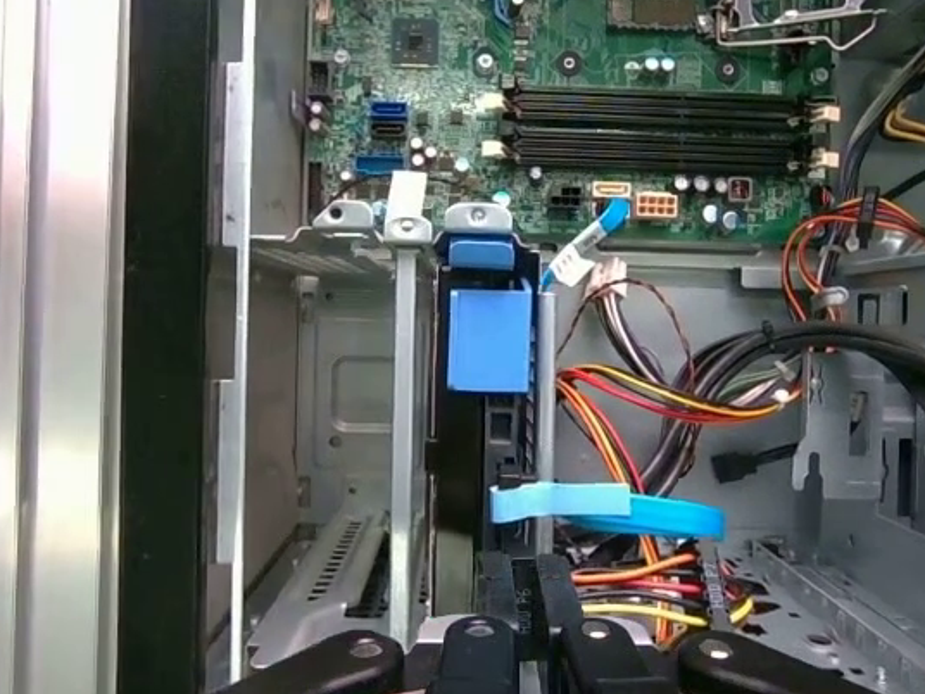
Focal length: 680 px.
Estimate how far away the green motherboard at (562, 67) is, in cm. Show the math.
True span ≈ 24.0 cm
Endpoints: (310, 64), (829, 72)
Apparent span = √((829 - 310)² + (72 - 64)²) = 519 px
Distance = focal length · true span / apparent span = 680 · 24.0 / 519 = 31.4 cm
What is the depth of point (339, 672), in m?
0.098
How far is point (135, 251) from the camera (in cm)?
15.6
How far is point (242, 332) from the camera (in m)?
0.164
